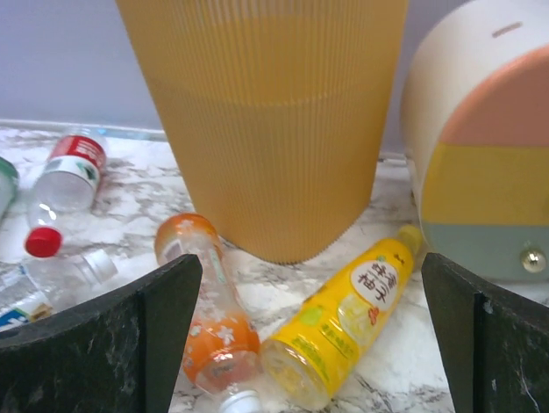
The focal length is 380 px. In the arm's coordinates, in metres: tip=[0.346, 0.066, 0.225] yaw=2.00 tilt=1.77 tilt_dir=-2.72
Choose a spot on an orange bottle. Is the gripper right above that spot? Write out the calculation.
Orange bottle: at (221, 368)
Spot straight below the gripper: below the image
Offset right in the image ≈ -0.071 m
Offset up in the image ≈ 0.047 m
Image right, in the arm's axes = (cos(yaw), sin(yaw)) = (cos(2.00), sin(2.00)) = (-0.416, 0.909)
Image up, in the arm's axes = (-sin(yaw), cos(yaw)) = (-0.909, -0.416)
Move = offset right · image right + offset up · image up = -0.071 · (-0.416, 0.909) + 0.047 · (-0.909, -0.416) = (-0.013, -0.084) m
New position = tip + move = (0.346, 0.066) + (-0.013, -0.084) = (0.333, -0.018) m
Length of the move = √((-0.013)² + (-0.084)²) = 0.085 m
Lined up (within 0.02 m)? 0.085 ≥ 0.02, so no
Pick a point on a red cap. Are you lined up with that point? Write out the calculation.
Red cap: at (43, 242)
Spot straight below the gripper: below the image
Offset right in the image ≈ -0.289 m
Offset up in the image ≈ 0.192 m
Image right, in the arm's axes = (cos(yaw), sin(yaw)) = (cos(2.00), sin(2.00)) = (-0.416, 0.909)
Image up, in the arm's axes = (-sin(yaw), cos(yaw)) = (-0.909, -0.416)
Move = offset right · image right + offset up · image up = -0.289 · (-0.416, 0.909) + 0.192 · (-0.909, -0.416) = (-0.054, -0.343) m
New position = tip + move = (0.346, 0.066) + (-0.054, -0.343) = (0.292, -0.277) m
Length of the move = √((-0.054)² + (-0.343)²) = 0.347 m
Lined up (within 0.02 m)? 0.347 ≥ 0.02, so no
